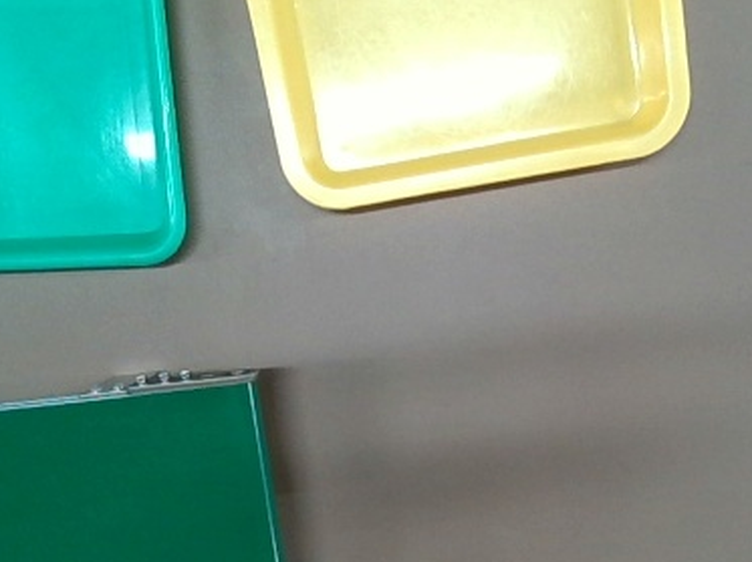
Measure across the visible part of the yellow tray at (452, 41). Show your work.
Real size ≈ 26.4 cm
Opposite edges: (261, 56), (681, 15)
Apparent size = √((681 − 261)² + (56 − 15)²) = 422 px
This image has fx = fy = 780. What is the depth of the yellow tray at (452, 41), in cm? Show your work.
Distance = focal length × real size / apparent size = 780 × 26.4 / 422 = 48.8 cm
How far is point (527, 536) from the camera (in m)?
0.583
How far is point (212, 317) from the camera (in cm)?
55.2
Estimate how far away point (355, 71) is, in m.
0.515
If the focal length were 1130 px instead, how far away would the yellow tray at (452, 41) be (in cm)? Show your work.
Distance = focal length × real size / apparent size = 1130 × 26.4 / 422 = 70.7 cm
